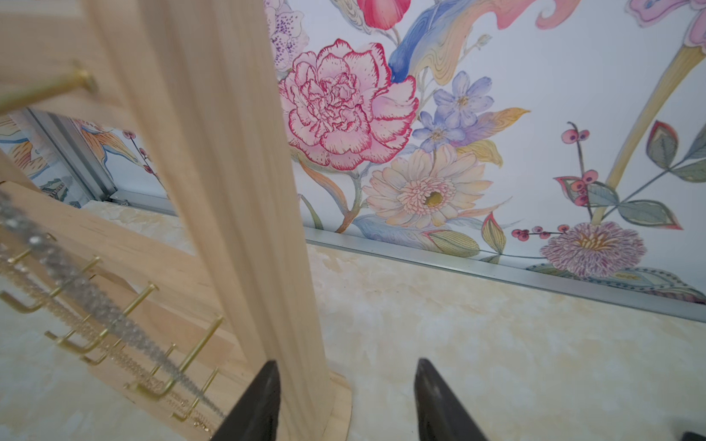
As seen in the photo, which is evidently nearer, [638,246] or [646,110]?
[646,110]

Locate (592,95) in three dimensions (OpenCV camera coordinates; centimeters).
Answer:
(19.3, -9.4, 23.4)

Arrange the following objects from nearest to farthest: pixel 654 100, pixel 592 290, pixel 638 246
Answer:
pixel 654 100 → pixel 638 246 → pixel 592 290

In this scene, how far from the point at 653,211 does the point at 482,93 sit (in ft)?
0.650

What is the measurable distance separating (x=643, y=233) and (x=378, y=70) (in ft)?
0.999

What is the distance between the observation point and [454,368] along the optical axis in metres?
0.270

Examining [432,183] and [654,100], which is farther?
[432,183]

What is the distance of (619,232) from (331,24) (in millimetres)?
343

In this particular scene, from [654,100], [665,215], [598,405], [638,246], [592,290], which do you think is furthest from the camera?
[592,290]

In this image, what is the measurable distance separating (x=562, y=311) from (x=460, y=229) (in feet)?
0.417

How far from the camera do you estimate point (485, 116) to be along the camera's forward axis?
0.870 feet

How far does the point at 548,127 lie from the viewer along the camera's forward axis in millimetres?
257

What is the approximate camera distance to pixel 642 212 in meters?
0.282

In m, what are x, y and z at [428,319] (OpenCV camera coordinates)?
(0.079, 0.097, 0.305)

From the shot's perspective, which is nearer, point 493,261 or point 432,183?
point 432,183

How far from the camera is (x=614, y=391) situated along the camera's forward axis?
10.07 inches

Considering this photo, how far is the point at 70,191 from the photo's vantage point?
46.4 centimetres

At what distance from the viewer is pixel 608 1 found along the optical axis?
0.651ft

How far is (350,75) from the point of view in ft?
0.901

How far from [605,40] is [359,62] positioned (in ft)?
0.612

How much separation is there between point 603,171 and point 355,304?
0.265m

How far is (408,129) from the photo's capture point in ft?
0.956

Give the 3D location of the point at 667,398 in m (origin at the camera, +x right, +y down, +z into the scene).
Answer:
(0.265, 0.140, 0.252)
